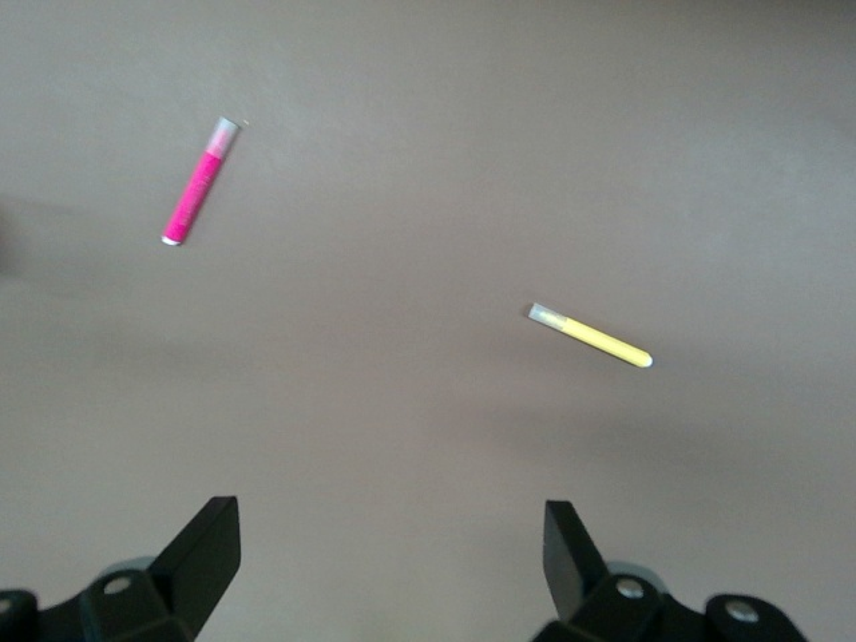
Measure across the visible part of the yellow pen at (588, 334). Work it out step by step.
Real size ≈ 13.4 cm
Opposite edges: (532, 309), (651, 363)
Size in pixels = √((651 − 532)² + (363 − 309)²) = 131 px
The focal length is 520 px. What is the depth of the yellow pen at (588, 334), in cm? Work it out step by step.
Depth = focal length × real size ÷ size in pixels = 520 × 13.4 ÷ 131 = 53.2 cm
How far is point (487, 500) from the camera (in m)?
0.566
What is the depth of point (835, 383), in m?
0.532
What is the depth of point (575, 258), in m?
0.510
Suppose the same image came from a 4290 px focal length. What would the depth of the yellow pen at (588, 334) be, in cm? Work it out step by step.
Depth = focal length × real size ÷ size in pixels = 4290 × 13.4 ÷ 131 = 438.8 cm
